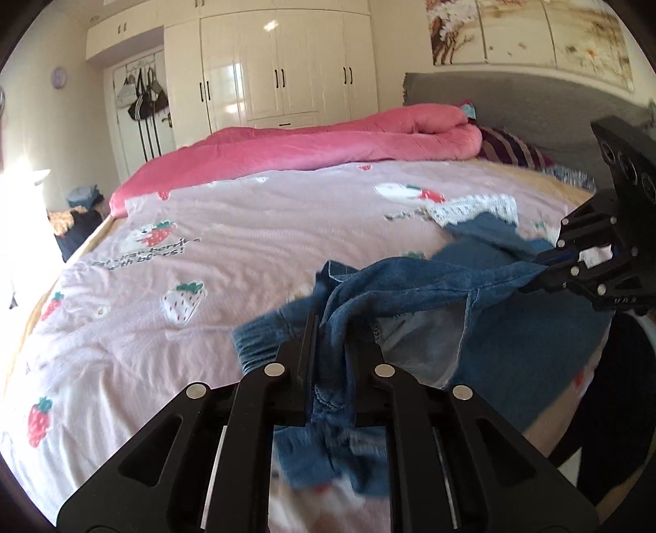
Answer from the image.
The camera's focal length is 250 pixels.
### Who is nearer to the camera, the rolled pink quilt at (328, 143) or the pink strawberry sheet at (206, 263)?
the pink strawberry sheet

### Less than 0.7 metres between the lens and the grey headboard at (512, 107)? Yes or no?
no

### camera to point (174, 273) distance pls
approximately 0.321 metres

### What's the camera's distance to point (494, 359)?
approximately 0.168 metres

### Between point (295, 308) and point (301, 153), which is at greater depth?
point (301, 153)

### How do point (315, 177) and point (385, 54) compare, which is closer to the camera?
point (315, 177)

